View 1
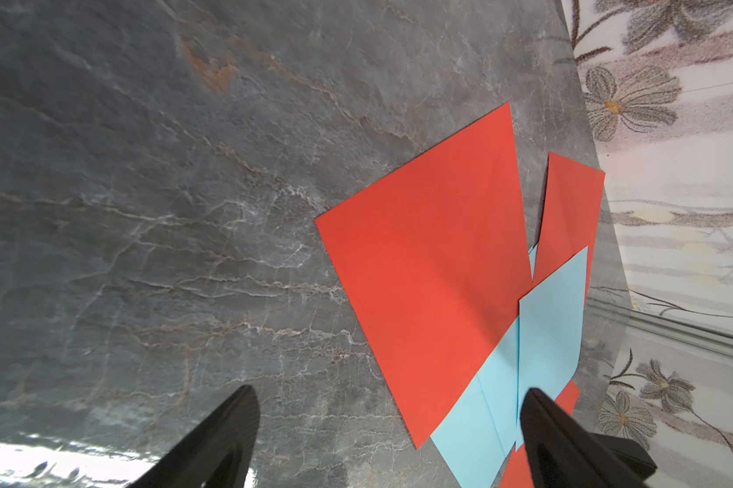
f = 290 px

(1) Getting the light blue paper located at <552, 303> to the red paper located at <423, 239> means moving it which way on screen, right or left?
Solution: left
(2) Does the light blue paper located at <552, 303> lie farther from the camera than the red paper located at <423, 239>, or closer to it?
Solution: farther
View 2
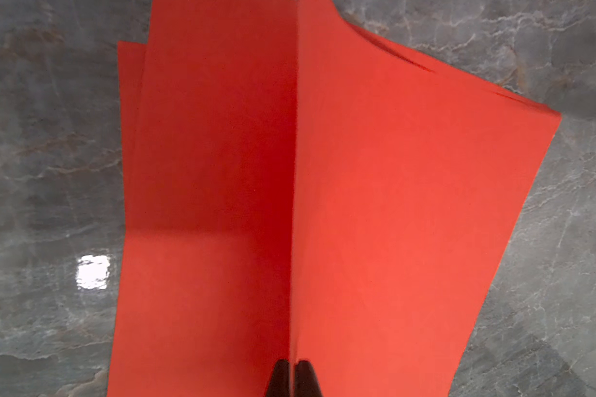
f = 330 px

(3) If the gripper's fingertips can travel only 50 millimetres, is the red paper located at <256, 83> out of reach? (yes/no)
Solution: Yes
